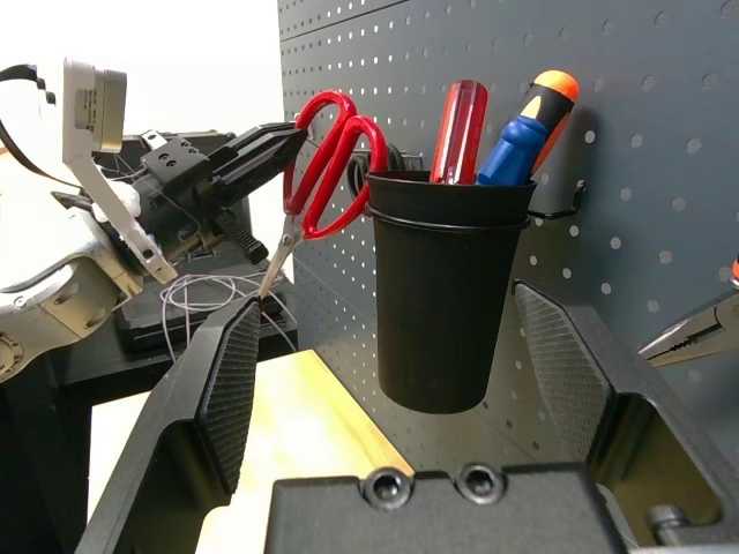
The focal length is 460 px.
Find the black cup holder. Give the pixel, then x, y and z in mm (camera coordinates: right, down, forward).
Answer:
(449, 301), at (41, 12, 219)

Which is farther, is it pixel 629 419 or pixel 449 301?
pixel 449 301

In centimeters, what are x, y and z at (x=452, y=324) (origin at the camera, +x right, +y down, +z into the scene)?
(4.3, 2.4, 22.3)

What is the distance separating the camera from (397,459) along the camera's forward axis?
0.446m

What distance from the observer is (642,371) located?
0.273 ft

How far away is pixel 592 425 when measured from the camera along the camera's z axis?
0.085m

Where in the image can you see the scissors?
[323, 161]

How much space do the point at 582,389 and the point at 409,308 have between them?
140mm

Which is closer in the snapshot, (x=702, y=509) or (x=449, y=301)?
(x=702, y=509)

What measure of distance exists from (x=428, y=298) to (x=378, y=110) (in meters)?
0.233

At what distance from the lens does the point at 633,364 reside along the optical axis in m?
0.085

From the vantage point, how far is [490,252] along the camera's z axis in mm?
212

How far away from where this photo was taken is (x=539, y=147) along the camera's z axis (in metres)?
0.219

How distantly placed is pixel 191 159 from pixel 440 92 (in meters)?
0.174

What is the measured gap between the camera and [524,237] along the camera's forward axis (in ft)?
0.869

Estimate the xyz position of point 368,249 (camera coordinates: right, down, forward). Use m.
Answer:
(0.005, -0.026, 0.442)

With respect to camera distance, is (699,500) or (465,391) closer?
(699,500)

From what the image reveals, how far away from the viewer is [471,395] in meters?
0.240

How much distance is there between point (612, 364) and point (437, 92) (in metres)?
0.275
